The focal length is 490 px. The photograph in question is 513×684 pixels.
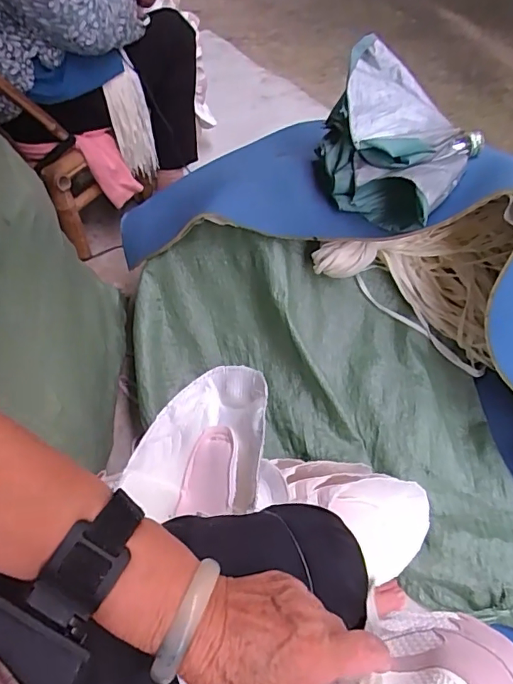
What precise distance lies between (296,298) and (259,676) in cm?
63.6

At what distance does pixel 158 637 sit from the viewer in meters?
0.250

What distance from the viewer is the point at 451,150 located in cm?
75.6

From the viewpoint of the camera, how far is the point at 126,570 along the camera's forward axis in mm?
250

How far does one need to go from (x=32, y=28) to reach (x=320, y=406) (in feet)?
2.687

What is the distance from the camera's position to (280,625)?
25.9cm

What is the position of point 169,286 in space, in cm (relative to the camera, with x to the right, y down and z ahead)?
(-16.1, -10.1, 89.5)

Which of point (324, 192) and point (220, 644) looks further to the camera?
point (324, 192)

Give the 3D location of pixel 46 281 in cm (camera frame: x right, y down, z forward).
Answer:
(-27.2, -7.8, 62.5)

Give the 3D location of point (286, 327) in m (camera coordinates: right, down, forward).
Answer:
(0.051, -0.024, 0.823)

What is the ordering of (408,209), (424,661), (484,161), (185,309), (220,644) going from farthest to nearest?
(185,309) → (484,161) → (408,209) → (424,661) → (220,644)

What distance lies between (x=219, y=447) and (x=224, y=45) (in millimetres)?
2027

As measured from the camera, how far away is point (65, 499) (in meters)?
0.254

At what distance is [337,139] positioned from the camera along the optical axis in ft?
2.476

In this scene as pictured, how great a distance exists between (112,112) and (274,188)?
435 mm

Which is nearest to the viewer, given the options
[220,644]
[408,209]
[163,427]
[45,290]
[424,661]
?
[220,644]

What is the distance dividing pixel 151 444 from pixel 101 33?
791 mm

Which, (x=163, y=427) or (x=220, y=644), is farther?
(x=163, y=427)

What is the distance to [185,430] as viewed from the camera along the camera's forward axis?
1.780 ft

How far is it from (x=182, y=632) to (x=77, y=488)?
94mm

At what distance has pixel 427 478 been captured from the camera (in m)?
0.753

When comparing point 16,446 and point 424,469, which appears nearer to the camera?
point 16,446

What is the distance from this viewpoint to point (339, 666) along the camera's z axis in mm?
255
